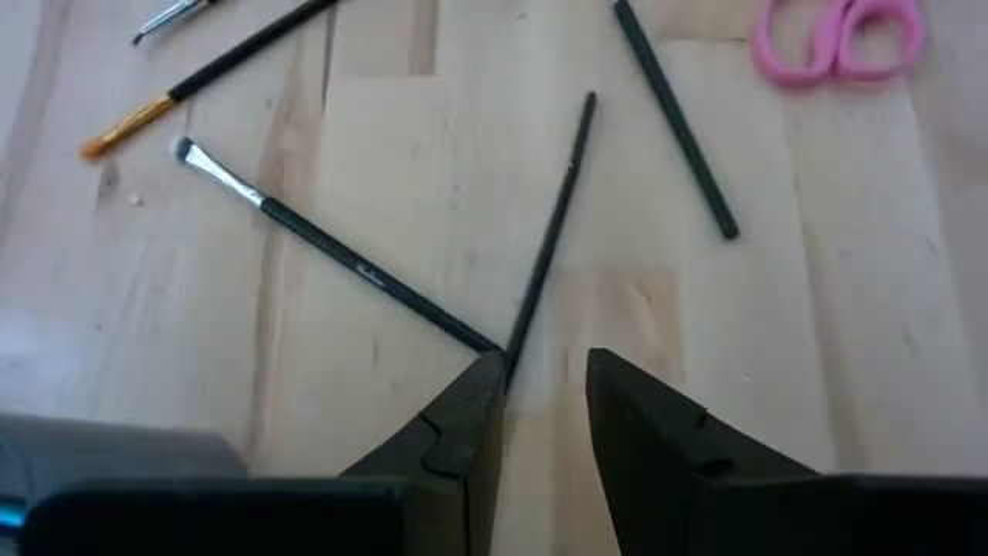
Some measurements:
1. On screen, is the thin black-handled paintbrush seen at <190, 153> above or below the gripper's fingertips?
above
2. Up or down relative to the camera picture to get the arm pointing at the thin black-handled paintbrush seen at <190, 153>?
up
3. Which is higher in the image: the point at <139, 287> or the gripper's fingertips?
the point at <139, 287>
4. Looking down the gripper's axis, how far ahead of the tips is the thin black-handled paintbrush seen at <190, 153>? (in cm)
9.7 cm
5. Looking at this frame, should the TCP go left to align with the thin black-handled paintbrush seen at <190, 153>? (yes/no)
yes
